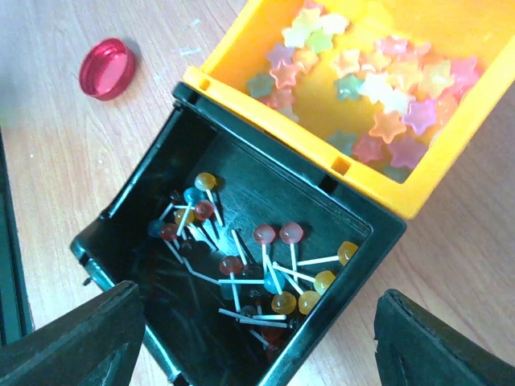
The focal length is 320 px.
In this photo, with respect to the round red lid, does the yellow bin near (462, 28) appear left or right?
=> right
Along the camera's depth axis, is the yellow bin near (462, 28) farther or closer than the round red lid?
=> closer
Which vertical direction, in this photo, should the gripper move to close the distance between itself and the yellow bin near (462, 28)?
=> up
